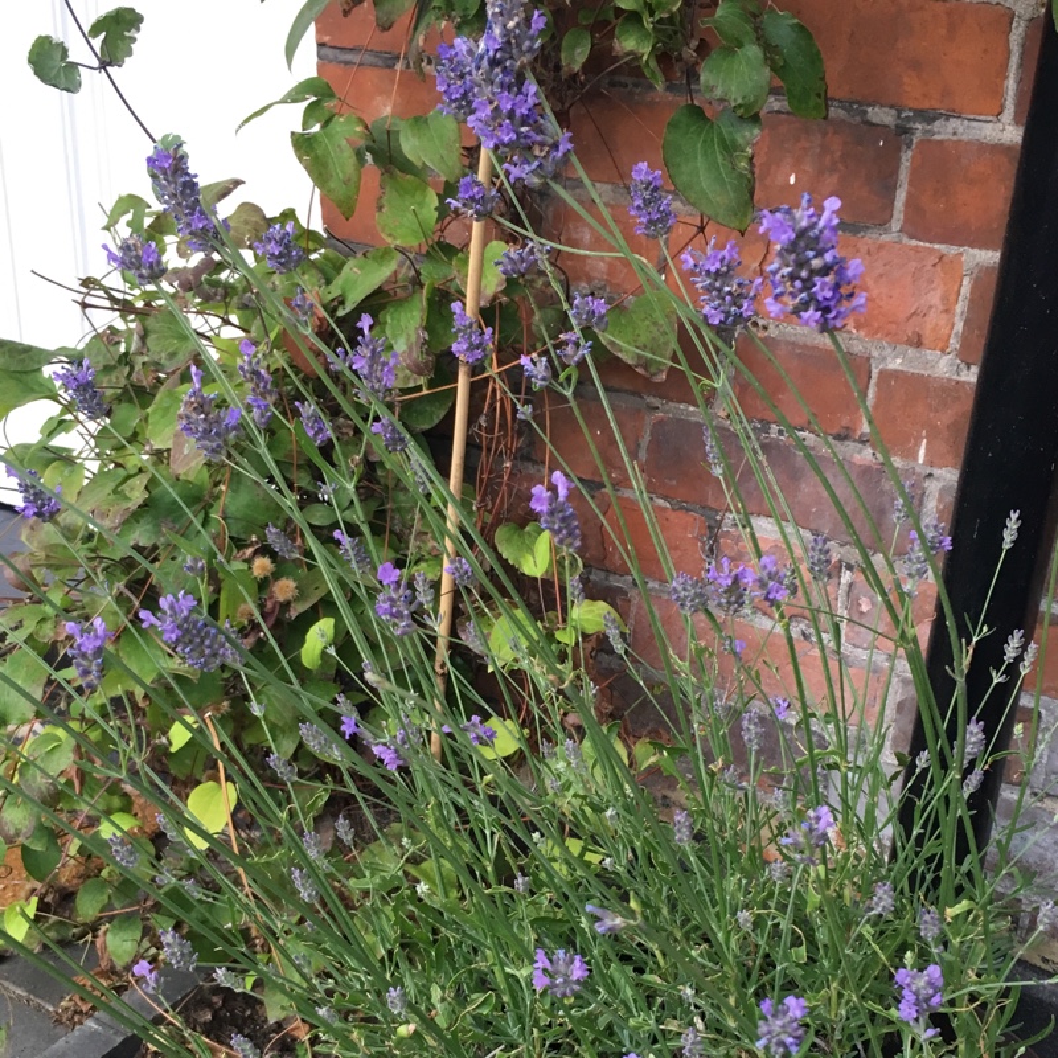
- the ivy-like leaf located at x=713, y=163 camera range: 1.2 meters
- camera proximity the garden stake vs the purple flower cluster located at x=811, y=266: The purple flower cluster
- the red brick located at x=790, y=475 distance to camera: 1.3 meters
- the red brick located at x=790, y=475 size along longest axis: 0.2 meters
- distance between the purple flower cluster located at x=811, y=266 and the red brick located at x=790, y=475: 0.5 meters
